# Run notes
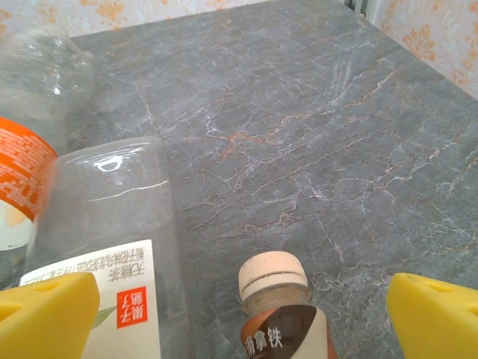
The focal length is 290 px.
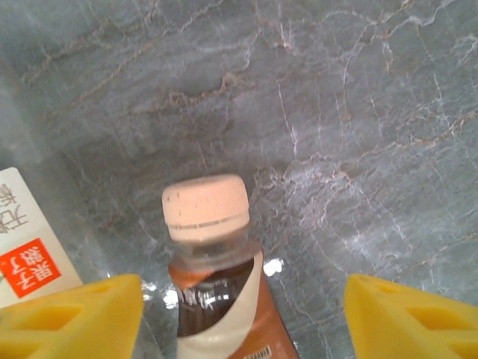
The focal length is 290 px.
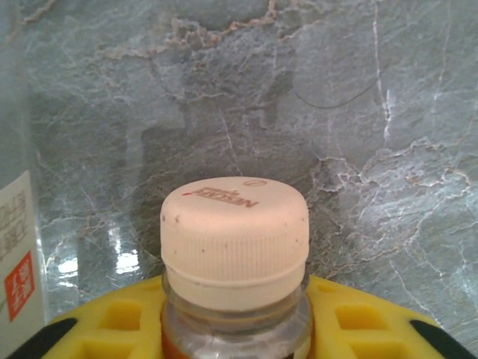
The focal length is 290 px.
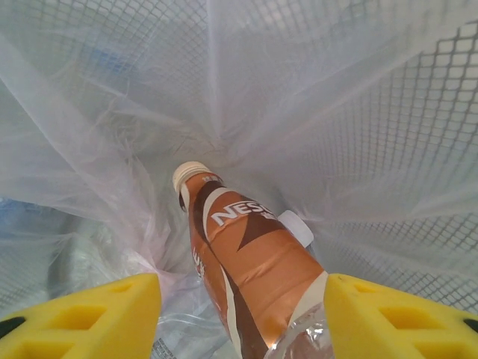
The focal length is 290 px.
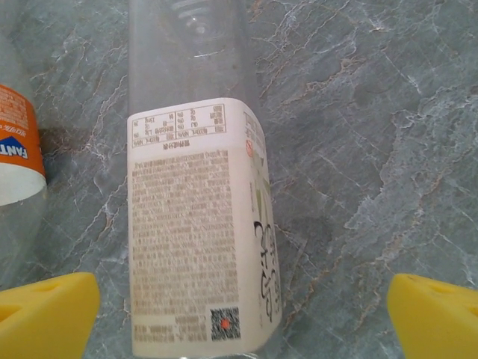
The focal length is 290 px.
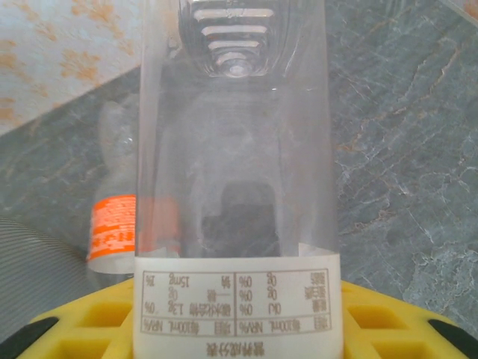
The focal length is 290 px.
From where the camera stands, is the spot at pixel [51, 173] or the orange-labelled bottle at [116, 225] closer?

the orange-labelled bottle at [116, 225]

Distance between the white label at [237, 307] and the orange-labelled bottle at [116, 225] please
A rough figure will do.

21 centimeters

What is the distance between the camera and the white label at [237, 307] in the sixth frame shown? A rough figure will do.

5 centimeters

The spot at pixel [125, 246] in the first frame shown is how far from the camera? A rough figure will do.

12 centimeters

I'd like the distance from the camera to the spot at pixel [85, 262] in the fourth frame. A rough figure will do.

24 centimeters

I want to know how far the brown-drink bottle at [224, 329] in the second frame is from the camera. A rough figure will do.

10 centimeters

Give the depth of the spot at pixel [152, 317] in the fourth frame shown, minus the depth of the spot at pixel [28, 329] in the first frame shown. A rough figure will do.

2 centimeters

